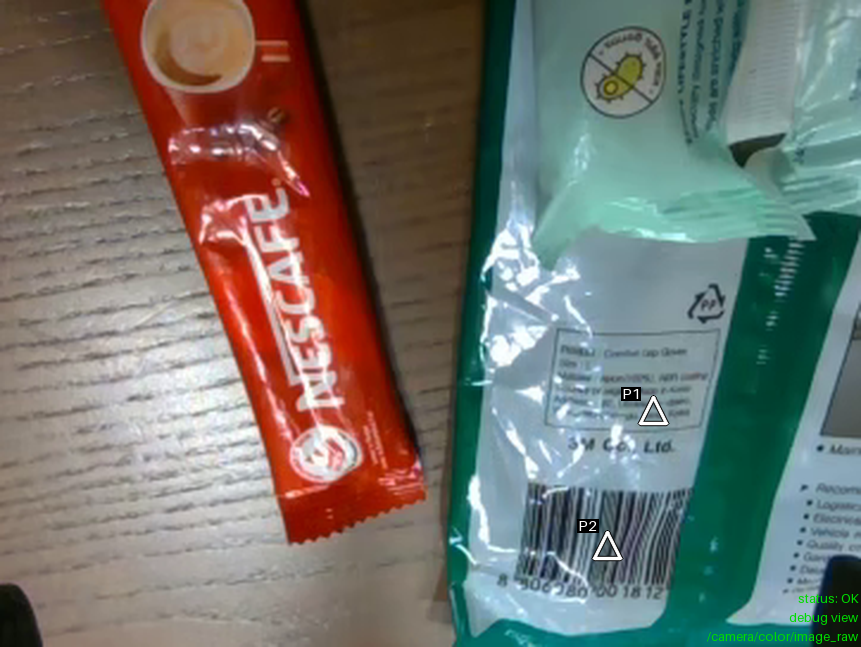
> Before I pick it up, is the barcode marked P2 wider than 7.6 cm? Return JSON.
{"value": false}
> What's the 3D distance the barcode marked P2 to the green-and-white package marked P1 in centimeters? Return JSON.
{"value_cm": 3.6}
